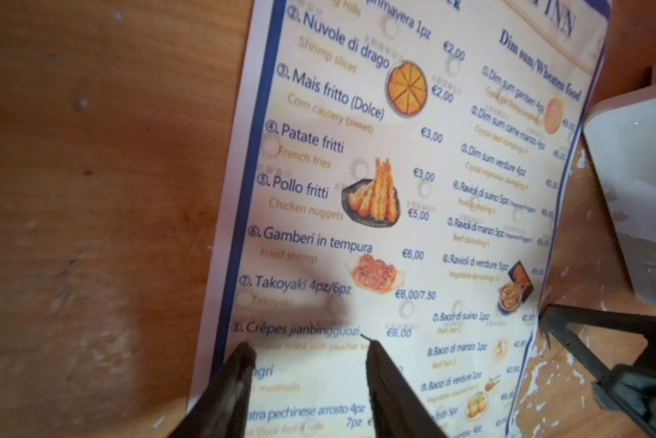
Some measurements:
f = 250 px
Centering the claw on the flexible glossy white menu sheet at (410, 109) means moving it 4.4 cm to the right and 7.7 cm up.
Along where the gripper points, the separation between its tips and the flexible glossy white menu sheet at (410, 109) is 5.1 cm.
